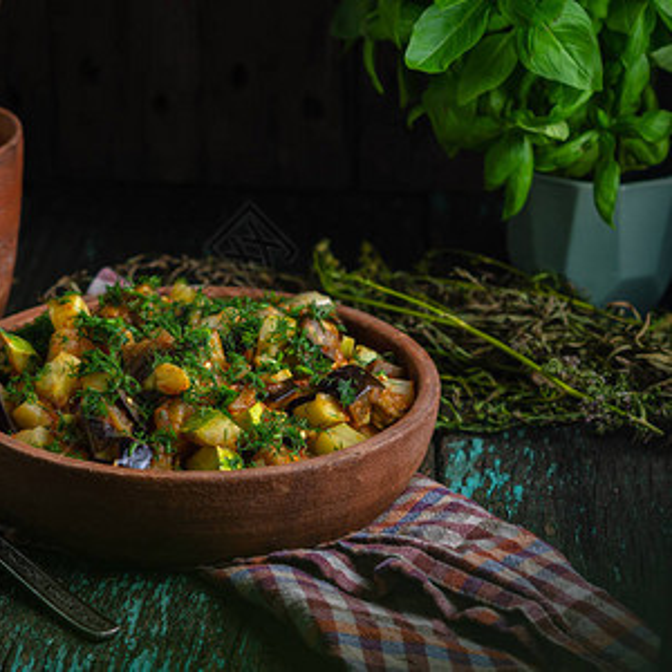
Input: How far does the camera sit from the clay bowl near (189, 496) (inches)? Format: JSON
Output: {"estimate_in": 28.6}
Input: Report the depth value at the diced potato near (213, 428). (in inches) Format: JSON
Output: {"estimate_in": 29.3}
Input: please estimate depth for the eggplant piece near (355, 386)
(in inches) Format: JSON
Output: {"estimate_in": 30.3}
